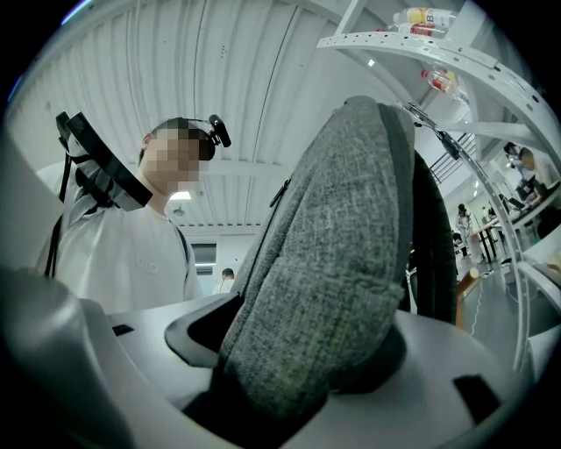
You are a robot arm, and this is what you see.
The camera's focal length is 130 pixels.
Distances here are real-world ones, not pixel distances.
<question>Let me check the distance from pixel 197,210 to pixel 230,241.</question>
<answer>about 98.2 centimeters</answer>
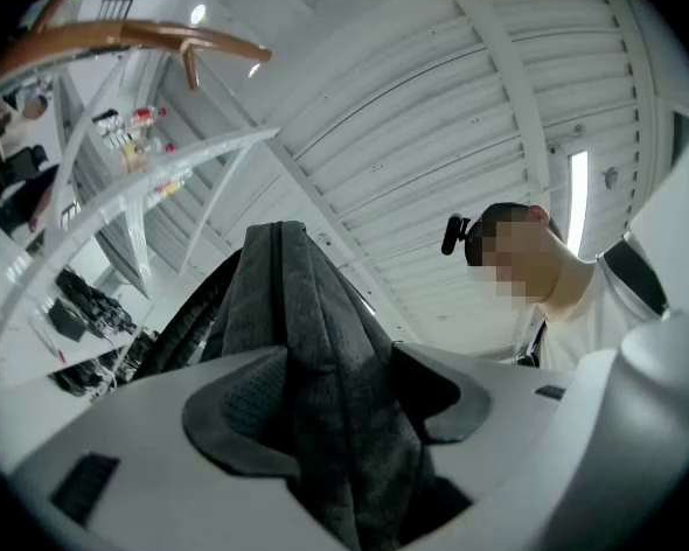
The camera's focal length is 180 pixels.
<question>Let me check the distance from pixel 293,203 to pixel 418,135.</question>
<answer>about 129.5 centimeters</answer>
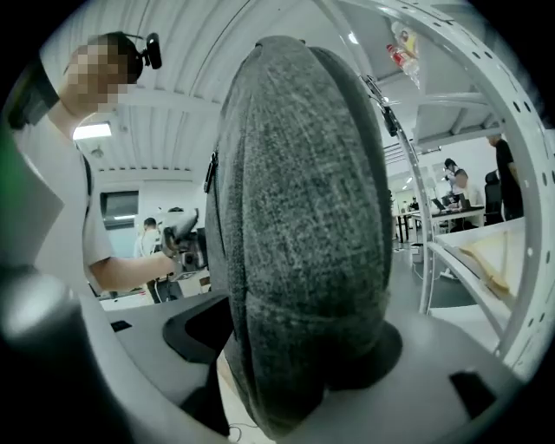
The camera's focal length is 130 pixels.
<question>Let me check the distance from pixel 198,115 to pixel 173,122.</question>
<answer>about 38.0 centimeters</answer>
